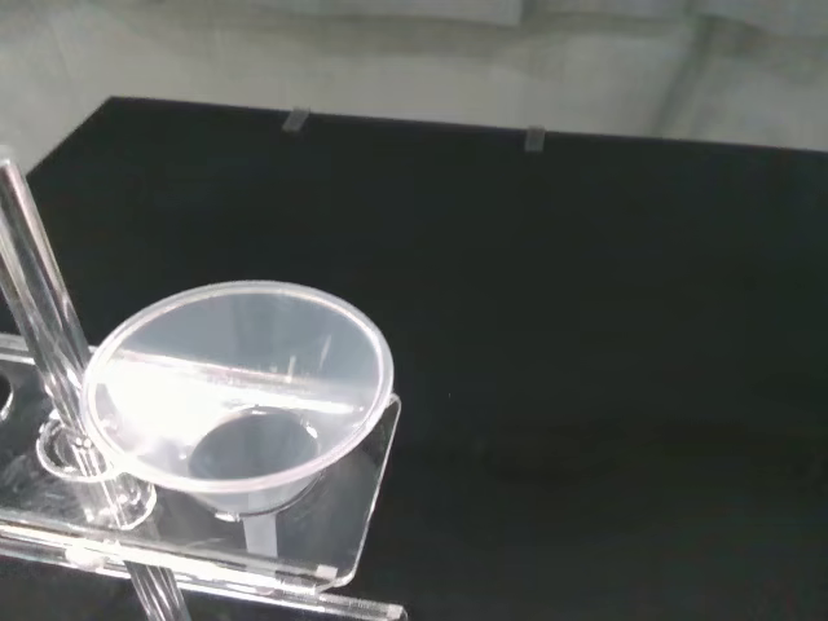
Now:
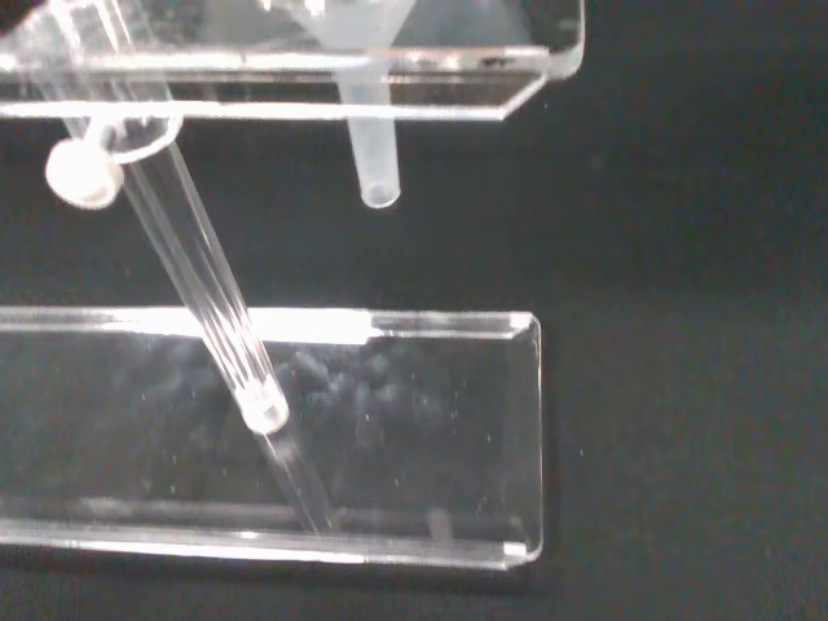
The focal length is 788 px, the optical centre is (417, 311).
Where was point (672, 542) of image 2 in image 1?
out of view
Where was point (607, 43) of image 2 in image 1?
[488, 370]
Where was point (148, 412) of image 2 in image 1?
out of view
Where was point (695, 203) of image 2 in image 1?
[531, 515]
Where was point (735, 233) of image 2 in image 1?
[555, 544]
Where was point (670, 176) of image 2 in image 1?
[517, 490]
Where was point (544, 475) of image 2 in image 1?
out of view
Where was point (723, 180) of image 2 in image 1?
[554, 498]
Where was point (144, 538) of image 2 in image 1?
out of view
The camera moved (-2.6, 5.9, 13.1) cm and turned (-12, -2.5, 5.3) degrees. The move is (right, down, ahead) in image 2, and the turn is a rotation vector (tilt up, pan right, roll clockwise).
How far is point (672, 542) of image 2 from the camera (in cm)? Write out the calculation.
In image 1: out of view, so can't triangulate
Depth ≈ 25.1 cm
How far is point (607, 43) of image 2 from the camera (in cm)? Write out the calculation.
In image 1: (488, 370)
Lens distortion: small
Without the rotation = (488, 370) rotated by (12, 2.5, -5.3) degrees = (521, 196)
Parallax in y = 196 - 43 = 153 px
Pixels from centre = 196 - 311 = -115 px
Depth = (focal length * move down - pixels from centre * move ahead) / parallax = (788 * 5.9 - (-115) * 13.1) / 153 = (4649.2 - (-1506.5)) / 153 = 6155.7 / 153 = 40.2 cm
